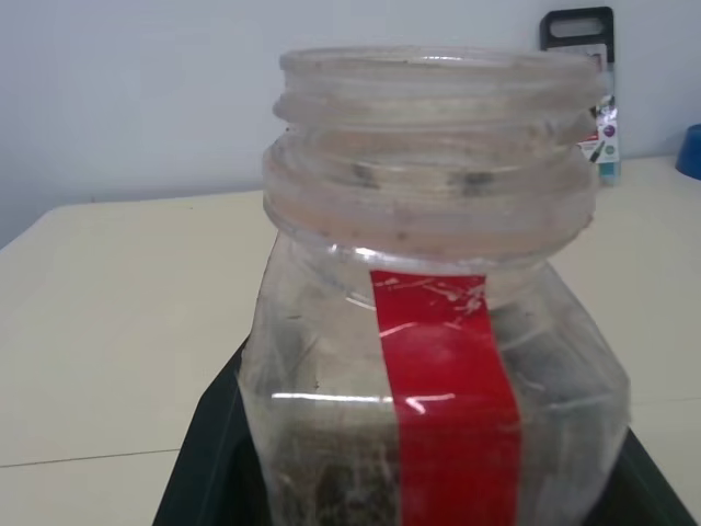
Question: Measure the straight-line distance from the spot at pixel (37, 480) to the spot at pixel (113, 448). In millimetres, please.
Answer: approx. 38 mm

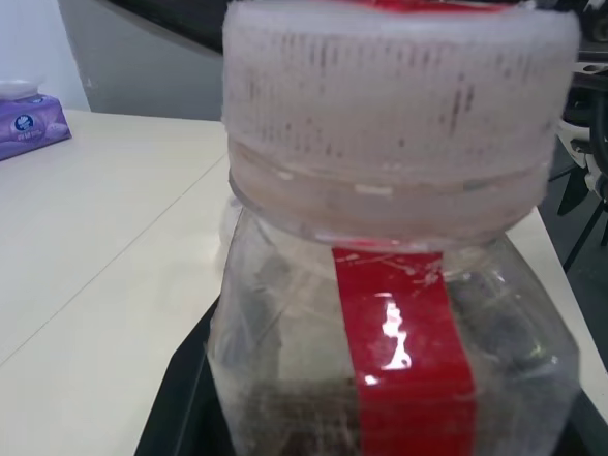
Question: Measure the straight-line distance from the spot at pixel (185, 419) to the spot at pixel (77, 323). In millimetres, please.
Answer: approx. 305 mm

